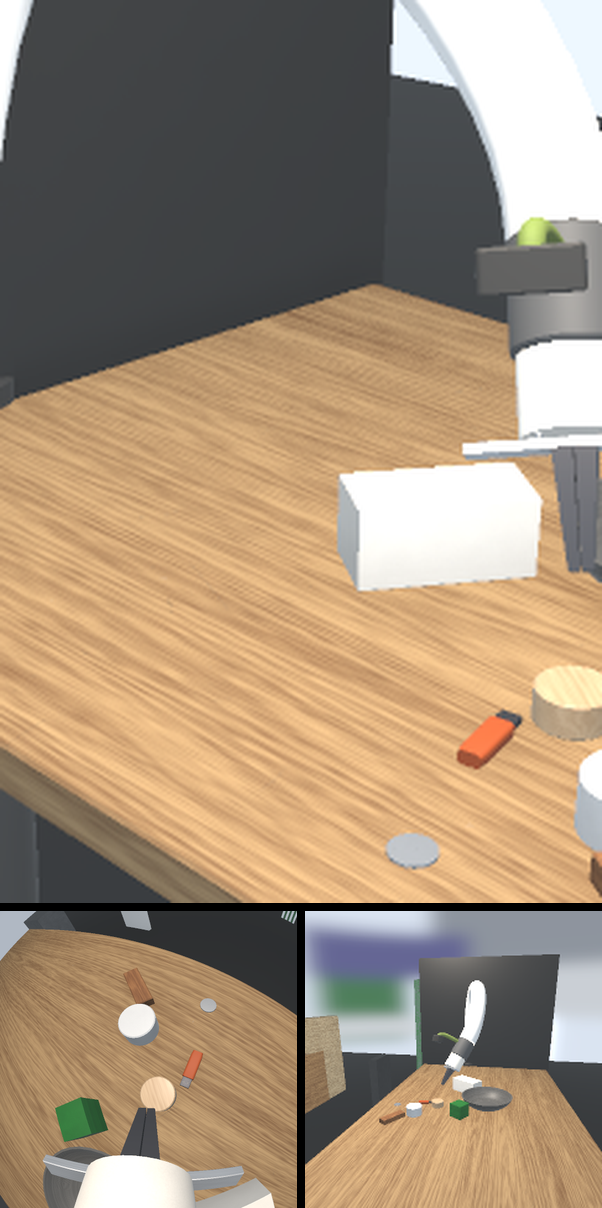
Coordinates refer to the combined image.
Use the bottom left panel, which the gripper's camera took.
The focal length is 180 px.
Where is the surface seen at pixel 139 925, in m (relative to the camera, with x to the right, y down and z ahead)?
(-0.149, -1.534, 1.614)

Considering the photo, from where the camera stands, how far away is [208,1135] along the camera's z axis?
192mm

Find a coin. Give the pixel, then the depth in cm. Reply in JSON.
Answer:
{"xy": [208, 1005], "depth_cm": 23.6}

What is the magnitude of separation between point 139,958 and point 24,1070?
312 mm

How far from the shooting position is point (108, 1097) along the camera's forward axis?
0.23m

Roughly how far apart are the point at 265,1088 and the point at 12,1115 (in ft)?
1.46

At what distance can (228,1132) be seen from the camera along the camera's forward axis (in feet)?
0.61

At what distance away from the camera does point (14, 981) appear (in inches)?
16.17

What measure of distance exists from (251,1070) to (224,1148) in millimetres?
106

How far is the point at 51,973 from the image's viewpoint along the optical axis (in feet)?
1.17

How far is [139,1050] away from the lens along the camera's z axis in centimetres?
24.2

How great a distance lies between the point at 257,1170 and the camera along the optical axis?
162 mm

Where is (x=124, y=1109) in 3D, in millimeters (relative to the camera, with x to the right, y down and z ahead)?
(-32, 66, 225)

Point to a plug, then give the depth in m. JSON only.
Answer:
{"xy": [191, 1068], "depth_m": 0.210}

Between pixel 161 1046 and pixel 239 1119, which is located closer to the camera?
pixel 239 1119

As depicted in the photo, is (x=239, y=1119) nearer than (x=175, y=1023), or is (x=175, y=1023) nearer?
(x=239, y=1119)

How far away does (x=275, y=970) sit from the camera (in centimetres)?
115.1

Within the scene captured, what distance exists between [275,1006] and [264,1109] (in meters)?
0.16

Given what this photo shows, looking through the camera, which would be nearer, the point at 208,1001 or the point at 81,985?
the point at 208,1001

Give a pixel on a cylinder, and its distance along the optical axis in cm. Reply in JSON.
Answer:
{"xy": [157, 1093], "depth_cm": 20.0}

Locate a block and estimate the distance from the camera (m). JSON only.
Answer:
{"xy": [80, 1119], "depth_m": 0.188}
